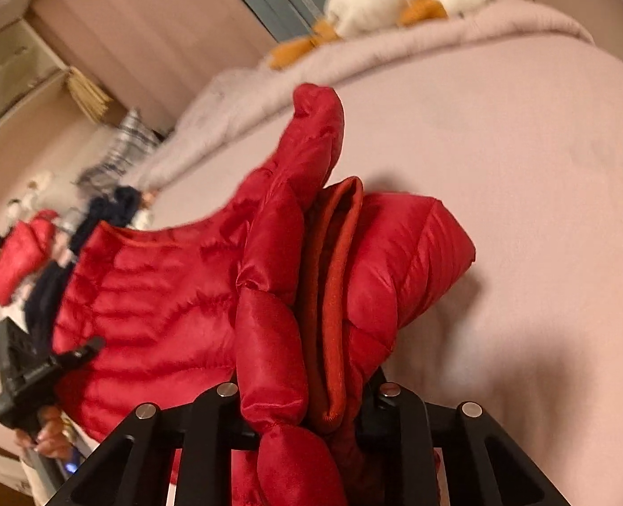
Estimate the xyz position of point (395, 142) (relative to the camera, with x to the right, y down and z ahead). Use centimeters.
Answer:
(10.8, -14.4, 32.5)

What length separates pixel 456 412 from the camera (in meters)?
0.066

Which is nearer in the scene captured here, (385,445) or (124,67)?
(385,445)

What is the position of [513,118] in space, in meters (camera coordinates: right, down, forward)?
(0.245, -0.169, 0.239)

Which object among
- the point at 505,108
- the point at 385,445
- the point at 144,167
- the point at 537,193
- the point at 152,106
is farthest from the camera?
the point at 152,106

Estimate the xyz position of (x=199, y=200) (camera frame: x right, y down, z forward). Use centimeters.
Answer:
(-24.9, -11.9, 57.4)

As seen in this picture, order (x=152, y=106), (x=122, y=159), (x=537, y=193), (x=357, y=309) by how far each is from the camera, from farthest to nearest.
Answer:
(x=152, y=106) > (x=122, y=159) > (x=537, y=193) > (x=357, y=309)

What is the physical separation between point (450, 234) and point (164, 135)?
1795mm

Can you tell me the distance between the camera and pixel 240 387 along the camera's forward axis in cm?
7.0

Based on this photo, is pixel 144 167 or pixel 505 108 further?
pixel 144 167

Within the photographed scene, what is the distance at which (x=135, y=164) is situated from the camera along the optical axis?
109.5 cm

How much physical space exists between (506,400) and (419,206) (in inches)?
4.85

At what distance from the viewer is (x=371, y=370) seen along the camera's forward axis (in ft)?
0.276

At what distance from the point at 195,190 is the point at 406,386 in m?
0.651

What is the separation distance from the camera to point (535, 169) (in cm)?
18.8

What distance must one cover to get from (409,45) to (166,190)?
2.857 ft

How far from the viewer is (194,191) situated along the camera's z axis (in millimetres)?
642

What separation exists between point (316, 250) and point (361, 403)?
0.057m

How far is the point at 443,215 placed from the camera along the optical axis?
11.3 centimetres

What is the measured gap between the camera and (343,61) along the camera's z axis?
0.536 meters

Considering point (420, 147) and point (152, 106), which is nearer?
point (420, 147)

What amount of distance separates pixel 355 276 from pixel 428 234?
1.54 inches

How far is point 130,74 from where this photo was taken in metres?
1.103
